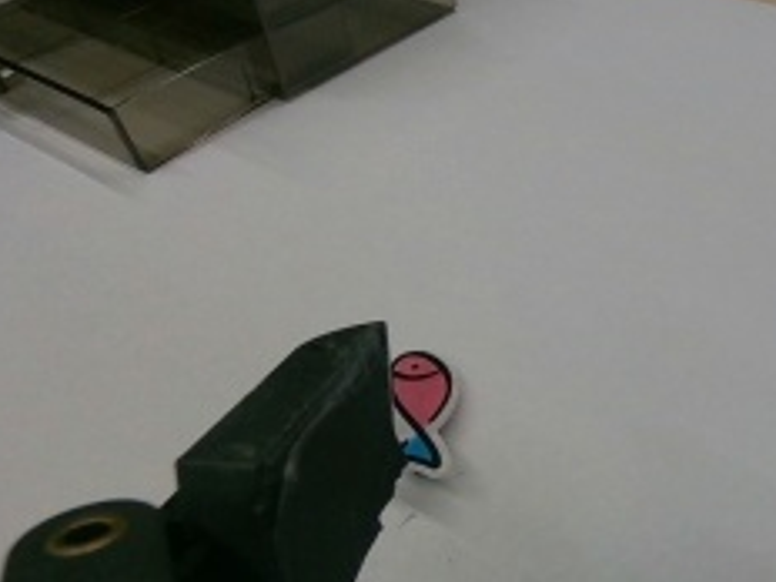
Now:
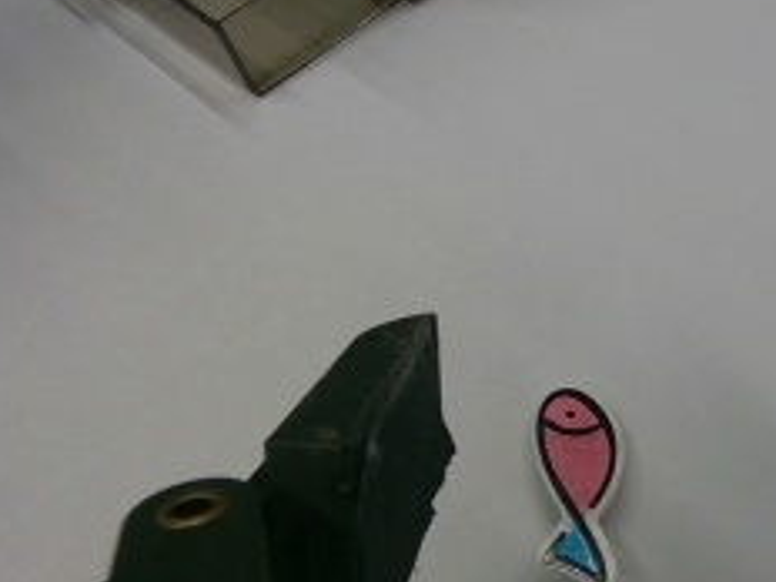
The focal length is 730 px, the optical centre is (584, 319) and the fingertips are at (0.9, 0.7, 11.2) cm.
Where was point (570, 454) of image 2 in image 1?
[411, 393]
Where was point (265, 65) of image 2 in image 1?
[153, 149]
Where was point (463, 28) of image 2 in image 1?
[328, 116]
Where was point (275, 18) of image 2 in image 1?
[162, 115]
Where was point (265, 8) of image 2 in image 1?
[153, 106]
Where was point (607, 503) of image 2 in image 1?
[444, 419]
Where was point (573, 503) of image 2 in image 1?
[414, 419]
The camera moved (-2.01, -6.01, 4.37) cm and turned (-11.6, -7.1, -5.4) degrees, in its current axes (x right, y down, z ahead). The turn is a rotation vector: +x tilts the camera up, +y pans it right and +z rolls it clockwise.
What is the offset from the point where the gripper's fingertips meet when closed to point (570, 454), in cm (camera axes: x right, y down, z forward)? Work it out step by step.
In image 1: (411, 393)
Lens distortion: small
With the camera's turn undone = (411, 393) rotated by (11.6, 7.1, 5.4) degrees = (505, 233)
Parallax in y = 233 - 454 = -221 px
Pixels from centre = 233 - 319 = -86 px
Depth = (focal length * move down - pixels from centre * move ahead) / parallax = (730 * (-6.01) - (-86) * 4.37) / (-221) = (-4387.3 - (-375.82)) / (-221) = -4011.48 / (-221) = 18.2 cm
Right of the camera = (x - centre x) * depth / focal length = (570 - 584) * 18.2 / 730 = -0.3 cm
Down from the camera = (y - centre y) * depth / focal length = (454 - 319) * 18.2 / 730 = 3.4 cm
Offset = (right, down, depth) - fingertips = (-0.3, 3.4, 18.2) - (0.9, 0.7, 11.2) = (-1.2, 2.7, 7.0) cm
Between the fingers? no
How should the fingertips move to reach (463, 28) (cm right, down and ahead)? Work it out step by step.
In image 1: (328, 116)
Lens distortion: small
With the camera's turn undone = (328, 116) rotated by (11.6, 7.1, 5.4) degrees = (437, -66)
Parallax in y = -66 - 28 = -94 px
Pixels from centre = -66 - 319 = -385 px
Depth = (focal length * move down - pixels from centre * move ahead) / parallax = (730 * (-6.01) - (-385) * 4.37) / (-94) = (-4387.3 - (-1682.45)) / (-94) = -2704.85 / (-94) = 28.8 cm
Right of the camera = (x - centre x) * depth / focal length = (463 - 584) * 28.8 / 730 = -4.8 cm
Down from the camera = (y - centre y) * depth / focal length = (28 - 319) * 28.8 / 730 = -11.5 cm
Offset = (right, down, depth) - fingertips = (-4.8, -11.5, 28.8) - (0.9, 0.7, 11.2) = (-5.7, -12.2, 17.6) cm
Between the fingers? no
